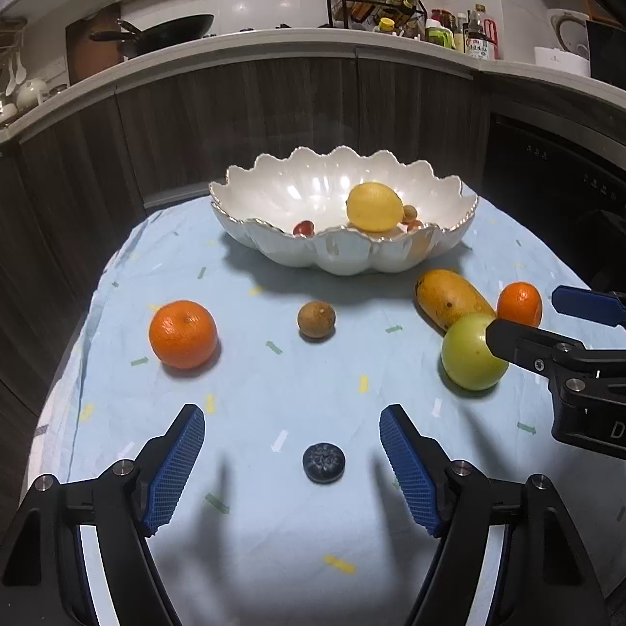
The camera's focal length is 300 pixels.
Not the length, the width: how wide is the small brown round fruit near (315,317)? 2.6 centimeters or so.
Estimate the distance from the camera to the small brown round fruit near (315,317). I'd estimate 20.0 centimeters.
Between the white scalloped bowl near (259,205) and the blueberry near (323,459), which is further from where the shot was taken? The white scalloped bowl is more distant.
